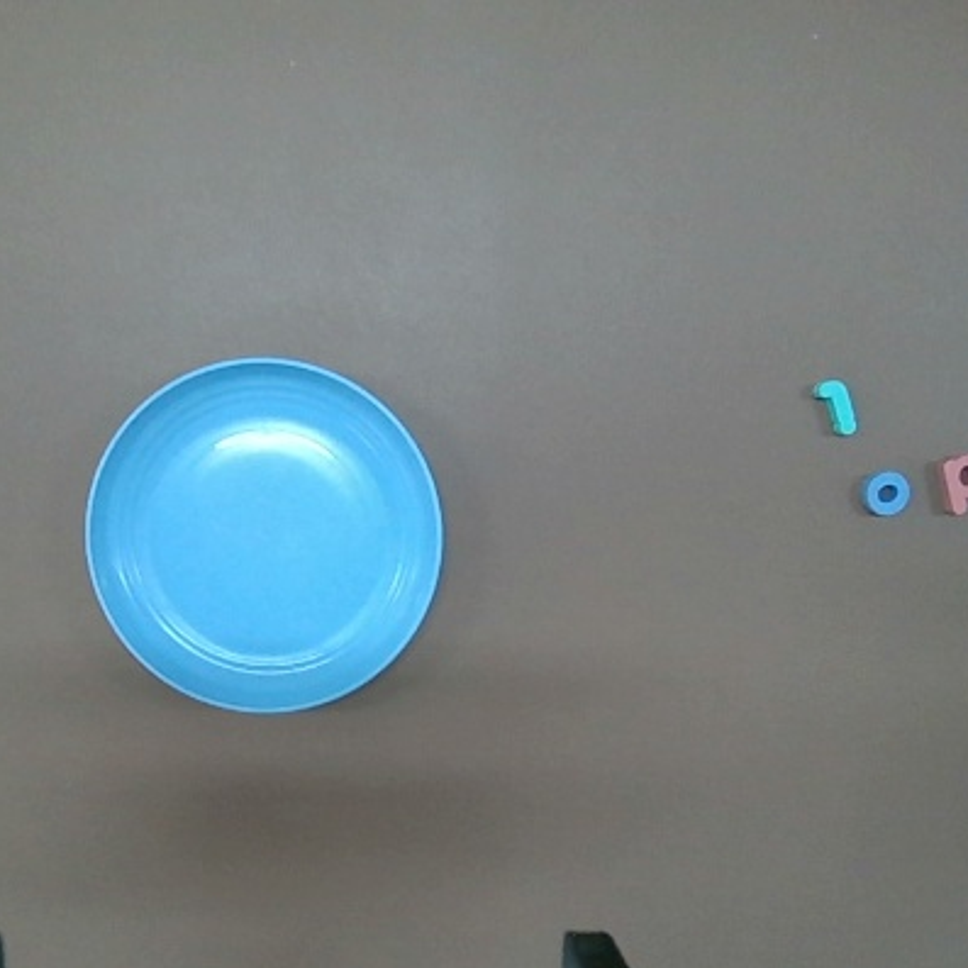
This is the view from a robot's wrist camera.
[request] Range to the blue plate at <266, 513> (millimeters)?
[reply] 540
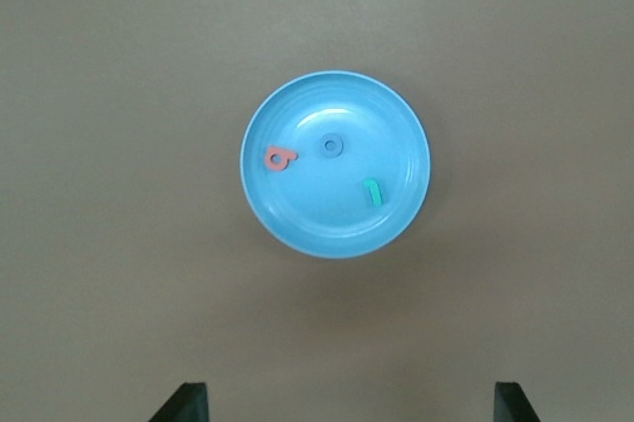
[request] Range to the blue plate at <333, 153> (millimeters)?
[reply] 521
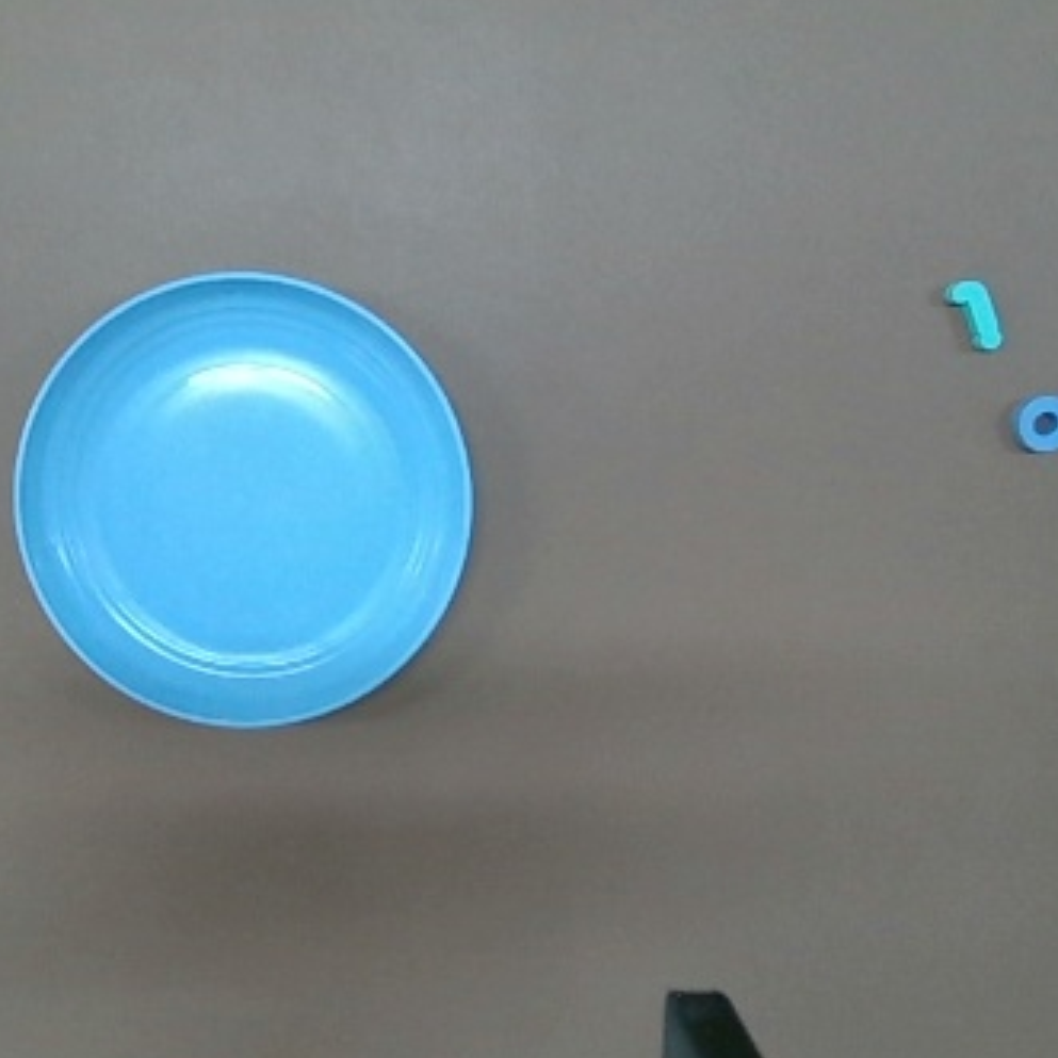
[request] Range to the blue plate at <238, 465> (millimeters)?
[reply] 551
